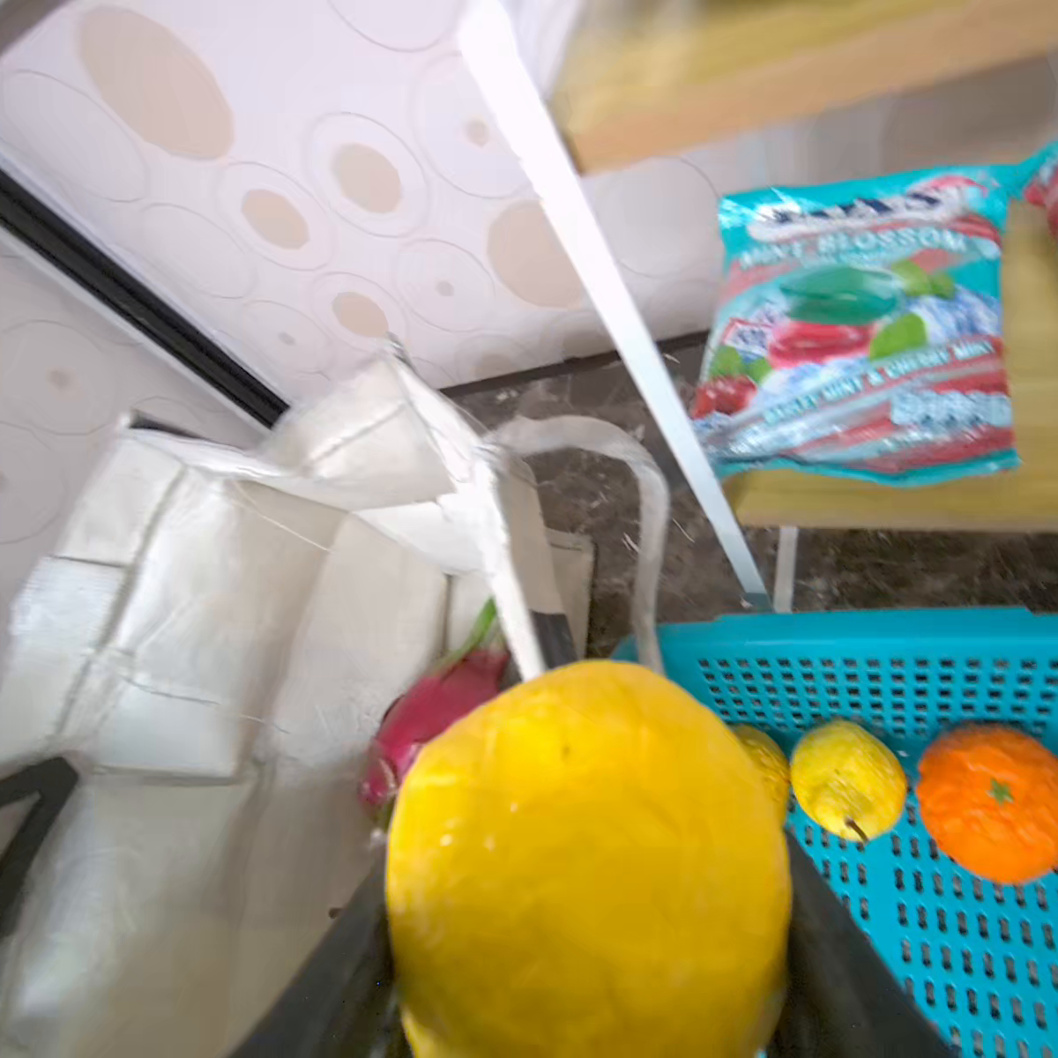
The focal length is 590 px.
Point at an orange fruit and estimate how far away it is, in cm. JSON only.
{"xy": [997, 791], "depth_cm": 27.3}
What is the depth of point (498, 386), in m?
0.641
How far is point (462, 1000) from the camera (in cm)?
6.6
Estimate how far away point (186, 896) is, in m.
0.301
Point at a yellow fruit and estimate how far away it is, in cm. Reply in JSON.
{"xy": [586, 875], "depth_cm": 6.9}
